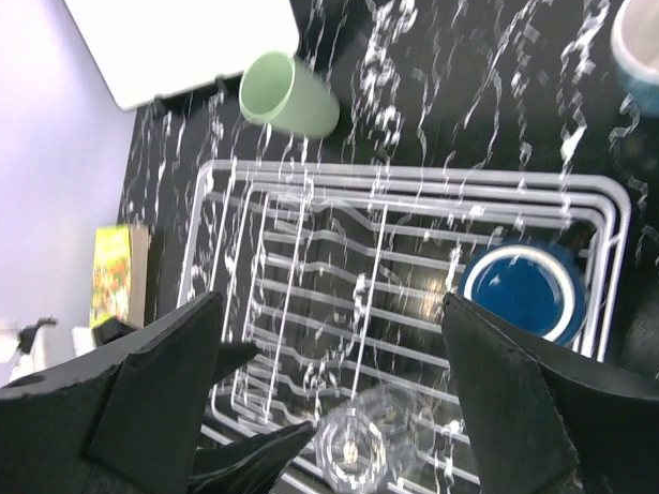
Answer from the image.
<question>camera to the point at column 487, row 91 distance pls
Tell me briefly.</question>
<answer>That's 41.2 centimetres.</answer>
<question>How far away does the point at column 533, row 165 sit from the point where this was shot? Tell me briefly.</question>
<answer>The point at column 533, row 165 sits about 38.1 centimetres away.</answer>
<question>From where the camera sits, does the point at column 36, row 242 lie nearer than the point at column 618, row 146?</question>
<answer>nope</answer>
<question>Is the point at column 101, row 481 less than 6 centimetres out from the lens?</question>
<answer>nope</answer>
